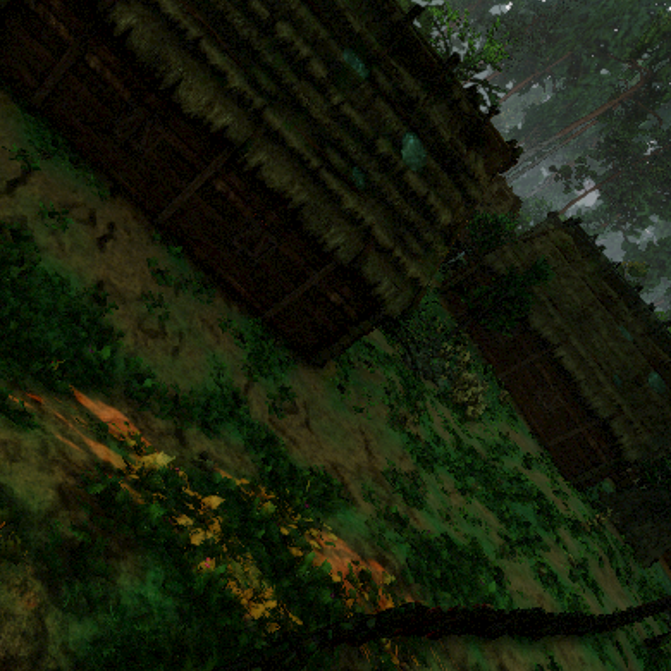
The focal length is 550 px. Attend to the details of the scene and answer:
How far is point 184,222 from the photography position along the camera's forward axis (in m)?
13.9

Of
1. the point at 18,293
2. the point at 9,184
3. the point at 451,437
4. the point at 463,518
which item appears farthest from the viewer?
the point at 451,437

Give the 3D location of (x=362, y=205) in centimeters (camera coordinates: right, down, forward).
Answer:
(62, -335, 1395)

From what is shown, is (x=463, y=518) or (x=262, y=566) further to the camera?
(x=463, y=518)

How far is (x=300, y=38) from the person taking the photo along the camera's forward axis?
12811 mm

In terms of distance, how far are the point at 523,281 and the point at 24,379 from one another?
25.3 metres

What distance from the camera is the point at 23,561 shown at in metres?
4.29

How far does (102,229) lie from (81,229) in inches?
24.8

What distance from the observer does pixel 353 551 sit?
408 inches

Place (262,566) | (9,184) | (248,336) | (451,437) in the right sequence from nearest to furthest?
(262,566) → (9,184) → (248,336) → (451,437)

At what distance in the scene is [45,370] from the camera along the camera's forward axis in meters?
8.01

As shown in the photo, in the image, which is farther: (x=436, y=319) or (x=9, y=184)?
(x=436, y=319)

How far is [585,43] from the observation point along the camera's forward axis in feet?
262

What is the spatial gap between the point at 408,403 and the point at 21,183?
14337mm

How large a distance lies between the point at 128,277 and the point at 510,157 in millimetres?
11914

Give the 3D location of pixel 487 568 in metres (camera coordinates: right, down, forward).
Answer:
(3.50, 5.47, 14.18)

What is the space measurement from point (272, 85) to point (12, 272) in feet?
23.8

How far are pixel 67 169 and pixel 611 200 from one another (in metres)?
78.3

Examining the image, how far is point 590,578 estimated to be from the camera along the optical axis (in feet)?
63.6

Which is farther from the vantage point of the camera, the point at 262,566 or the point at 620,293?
the point at 620,293

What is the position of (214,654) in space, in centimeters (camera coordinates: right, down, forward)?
(-125, 318, 570)

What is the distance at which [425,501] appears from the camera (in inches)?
592

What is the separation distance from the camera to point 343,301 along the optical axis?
15.4 meters
